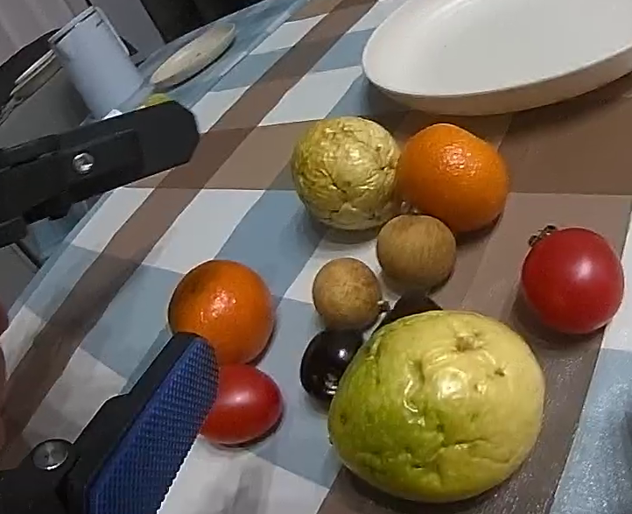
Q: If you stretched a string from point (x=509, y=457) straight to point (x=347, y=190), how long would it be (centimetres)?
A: The 3D distance between point (x=509, y=457) and point (x=347, y=190) comes to 12.1 cm.
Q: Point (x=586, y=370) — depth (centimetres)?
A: Point (x=586, y=370) sits 13.7 cm from the camera.
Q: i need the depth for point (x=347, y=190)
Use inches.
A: In camera coordinates, point (x=347, y=190) has a depth of 8.0 in.
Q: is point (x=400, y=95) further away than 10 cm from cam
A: yes
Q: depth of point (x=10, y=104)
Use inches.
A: Point (x=10, y=104) sits 48.7 in from the camera.
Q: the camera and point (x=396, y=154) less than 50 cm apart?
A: yes
